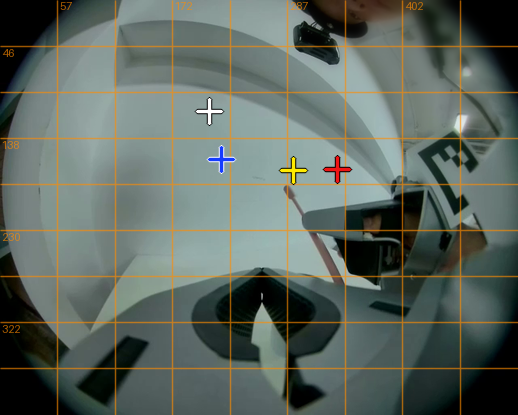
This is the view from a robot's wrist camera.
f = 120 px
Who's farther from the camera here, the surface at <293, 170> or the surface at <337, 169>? the surface at <337, 169>
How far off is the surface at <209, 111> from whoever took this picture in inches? 12.5 inches
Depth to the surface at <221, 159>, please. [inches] 14.5 inches
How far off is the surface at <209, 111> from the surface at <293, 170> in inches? 15.4 inches
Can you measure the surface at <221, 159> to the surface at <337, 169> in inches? 26.2 inches
